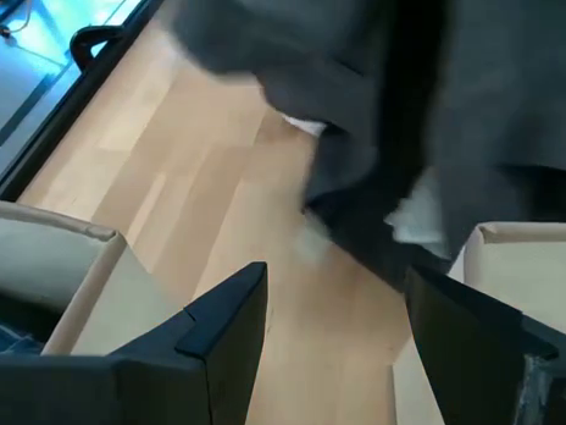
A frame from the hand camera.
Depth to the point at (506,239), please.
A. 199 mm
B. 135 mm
B.
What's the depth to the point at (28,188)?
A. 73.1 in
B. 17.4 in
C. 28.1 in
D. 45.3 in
B.
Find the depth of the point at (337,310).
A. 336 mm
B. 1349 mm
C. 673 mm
A.
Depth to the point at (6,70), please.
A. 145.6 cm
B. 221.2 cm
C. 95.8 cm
B.
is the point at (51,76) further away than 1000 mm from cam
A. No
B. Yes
B.
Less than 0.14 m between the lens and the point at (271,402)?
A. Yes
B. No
B.
